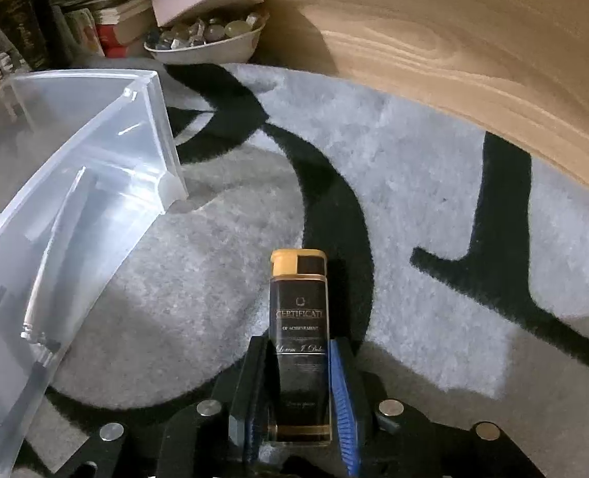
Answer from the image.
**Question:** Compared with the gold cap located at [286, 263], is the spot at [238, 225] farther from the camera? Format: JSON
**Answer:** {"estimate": true}

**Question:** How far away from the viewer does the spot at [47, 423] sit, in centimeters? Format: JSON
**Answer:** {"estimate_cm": 9.5}

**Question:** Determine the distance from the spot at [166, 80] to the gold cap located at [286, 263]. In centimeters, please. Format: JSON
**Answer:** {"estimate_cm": 19.7}

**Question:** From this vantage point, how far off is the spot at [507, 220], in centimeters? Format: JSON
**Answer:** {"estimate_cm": 16.4}

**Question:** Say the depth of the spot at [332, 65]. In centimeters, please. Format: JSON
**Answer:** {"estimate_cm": 27.8}

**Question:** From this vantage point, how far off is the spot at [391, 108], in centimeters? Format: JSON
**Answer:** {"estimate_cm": 21.9}

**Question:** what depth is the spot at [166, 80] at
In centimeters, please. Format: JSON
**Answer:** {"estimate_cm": 22.3}

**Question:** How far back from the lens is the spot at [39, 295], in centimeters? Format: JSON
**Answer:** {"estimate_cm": 11.7}

